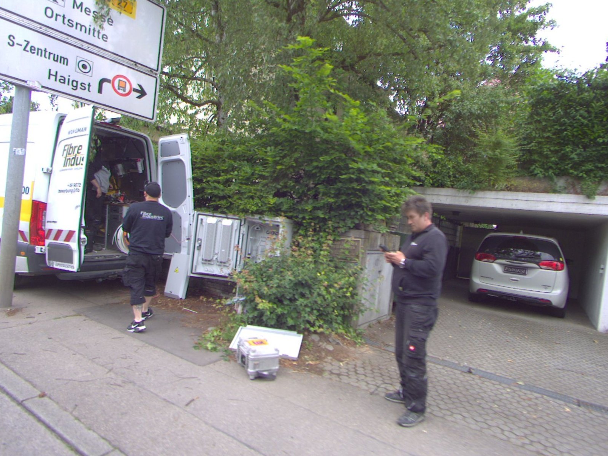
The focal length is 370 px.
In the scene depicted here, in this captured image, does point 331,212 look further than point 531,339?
No

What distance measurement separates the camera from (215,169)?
6209mm

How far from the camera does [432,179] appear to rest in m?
8.60

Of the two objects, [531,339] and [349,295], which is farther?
[531,339]

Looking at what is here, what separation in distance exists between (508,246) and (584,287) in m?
4.39

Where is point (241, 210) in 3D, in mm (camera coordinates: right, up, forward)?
(-943, 255, 5718)

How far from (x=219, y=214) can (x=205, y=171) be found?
3.12 feet

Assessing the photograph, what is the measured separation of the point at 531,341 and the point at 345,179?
399 centimetres

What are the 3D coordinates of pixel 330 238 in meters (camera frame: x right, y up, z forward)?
(0.34, -0.13, 4.95)

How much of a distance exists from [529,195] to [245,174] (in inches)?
226

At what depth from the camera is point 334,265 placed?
16.8 ft

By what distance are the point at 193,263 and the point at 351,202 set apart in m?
2.50

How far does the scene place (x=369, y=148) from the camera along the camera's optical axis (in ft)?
16.8

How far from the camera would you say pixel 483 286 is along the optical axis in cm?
811

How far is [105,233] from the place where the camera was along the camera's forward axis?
648cm

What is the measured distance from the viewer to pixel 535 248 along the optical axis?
7.91 m

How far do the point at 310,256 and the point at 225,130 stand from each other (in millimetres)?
2632

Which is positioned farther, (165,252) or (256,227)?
(256,227)

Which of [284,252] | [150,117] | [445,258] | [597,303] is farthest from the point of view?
[597,303]

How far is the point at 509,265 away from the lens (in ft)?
26.0

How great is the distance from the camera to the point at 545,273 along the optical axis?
7523mm

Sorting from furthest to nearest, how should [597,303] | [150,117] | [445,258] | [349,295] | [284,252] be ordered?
[597,303] > [150,117] > [284,252] > [349,295] > [445,258]

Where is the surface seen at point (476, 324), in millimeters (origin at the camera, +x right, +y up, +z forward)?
(3104, -1671, 6613)
